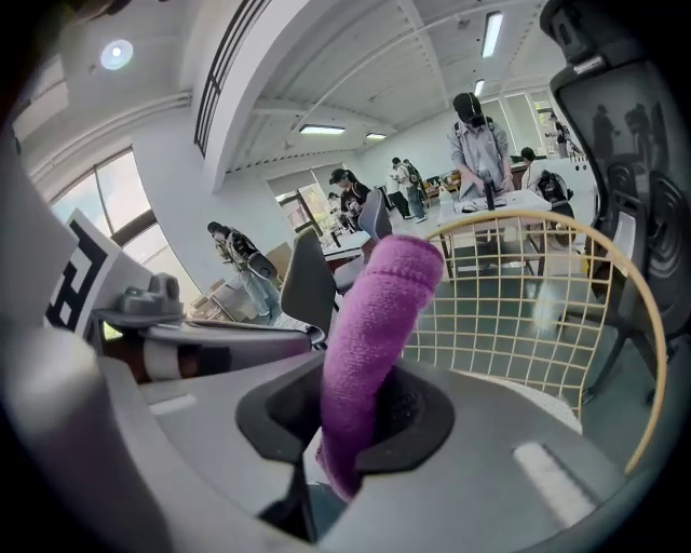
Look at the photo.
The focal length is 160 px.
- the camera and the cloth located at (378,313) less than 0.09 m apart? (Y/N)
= Y
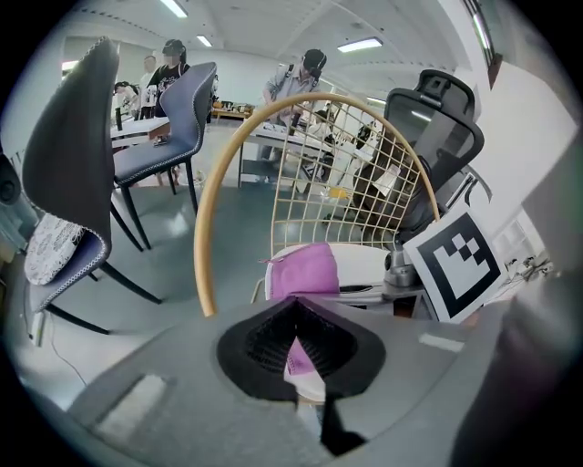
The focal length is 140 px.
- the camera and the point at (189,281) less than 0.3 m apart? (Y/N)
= N
